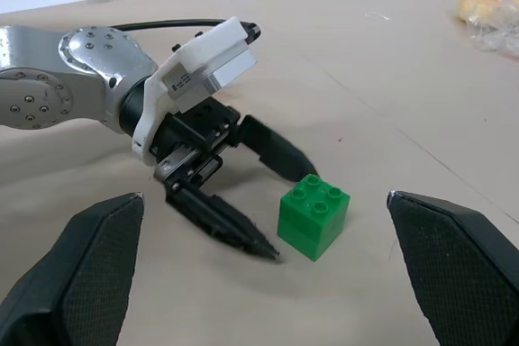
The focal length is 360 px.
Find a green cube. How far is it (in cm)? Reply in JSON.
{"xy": [314, 208], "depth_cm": 20.1}
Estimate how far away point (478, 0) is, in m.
0.472
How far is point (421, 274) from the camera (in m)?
0.085
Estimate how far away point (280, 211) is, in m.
0.216
